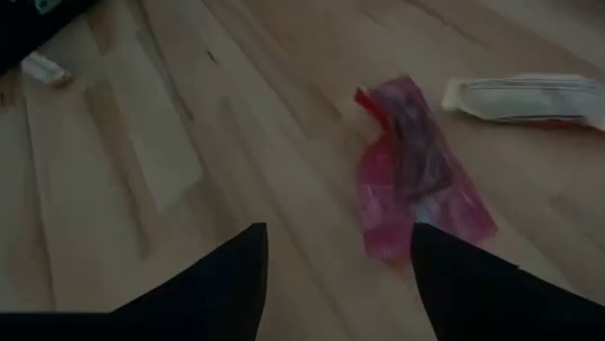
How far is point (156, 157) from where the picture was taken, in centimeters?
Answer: Maybe 28.1 cm.
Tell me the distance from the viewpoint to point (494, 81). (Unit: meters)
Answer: That's 0.199 m.
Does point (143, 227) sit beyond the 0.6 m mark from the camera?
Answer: no
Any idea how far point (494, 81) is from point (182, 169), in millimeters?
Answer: Close to 208 mm.
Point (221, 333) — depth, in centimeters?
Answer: Its depth is about 6.6 cm.
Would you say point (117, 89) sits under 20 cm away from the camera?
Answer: no
